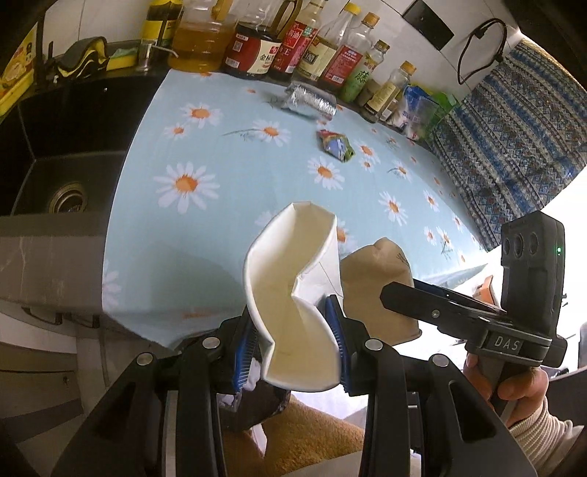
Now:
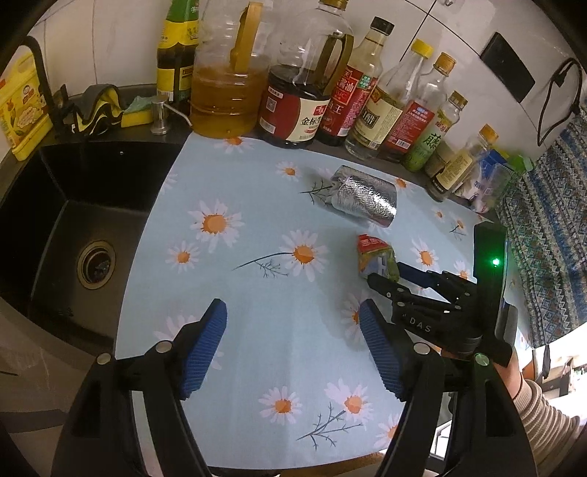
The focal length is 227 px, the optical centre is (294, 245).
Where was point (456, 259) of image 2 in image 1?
[393, 159]
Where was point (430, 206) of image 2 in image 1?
[364, 123]
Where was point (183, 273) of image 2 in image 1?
[180, 138]
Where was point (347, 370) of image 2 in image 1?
[324, 205]
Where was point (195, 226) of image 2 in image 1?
[185, 114]
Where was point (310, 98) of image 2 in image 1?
[268, 40]
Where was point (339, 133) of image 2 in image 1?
[287, 70]
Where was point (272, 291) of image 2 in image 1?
[252, 148]
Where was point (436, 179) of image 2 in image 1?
[367, 105]
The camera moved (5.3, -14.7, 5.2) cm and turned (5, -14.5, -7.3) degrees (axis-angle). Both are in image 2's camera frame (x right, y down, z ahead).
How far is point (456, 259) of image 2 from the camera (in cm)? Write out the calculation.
In image 1: (393, 159)
Lens distortion: too large to triangulate
Depth by eye: about 34.0 cm
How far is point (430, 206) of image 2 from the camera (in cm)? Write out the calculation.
In image 1: (364, 123)
Lens distortion: too large to triangulate
Depth by eye: about 38.5 cm
